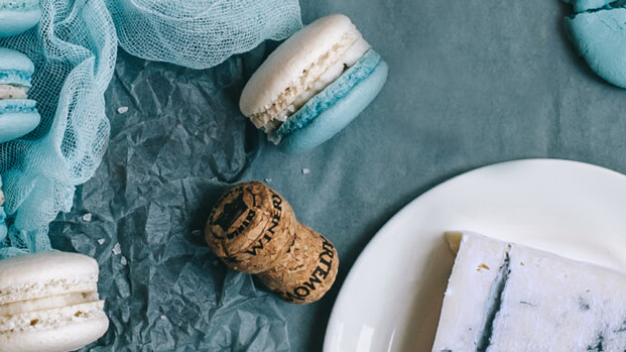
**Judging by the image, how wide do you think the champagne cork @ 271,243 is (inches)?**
1.0

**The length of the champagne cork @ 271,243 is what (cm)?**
4.7

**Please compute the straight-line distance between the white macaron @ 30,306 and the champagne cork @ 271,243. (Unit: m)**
0.078

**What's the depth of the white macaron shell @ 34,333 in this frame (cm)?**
29.2

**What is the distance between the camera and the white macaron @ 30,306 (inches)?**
11.6

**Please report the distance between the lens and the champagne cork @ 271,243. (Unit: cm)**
30.6

